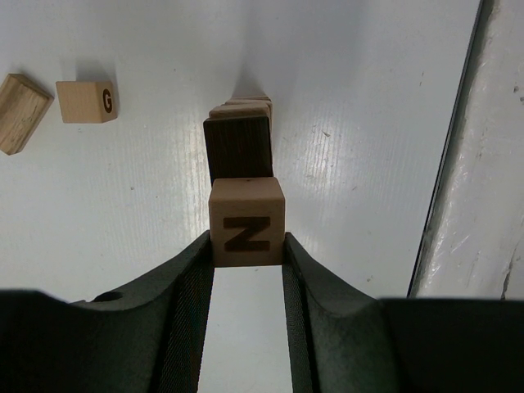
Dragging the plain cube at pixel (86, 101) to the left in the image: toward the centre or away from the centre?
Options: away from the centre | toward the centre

away from the centre

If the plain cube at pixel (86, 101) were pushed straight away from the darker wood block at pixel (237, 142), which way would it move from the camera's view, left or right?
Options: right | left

left

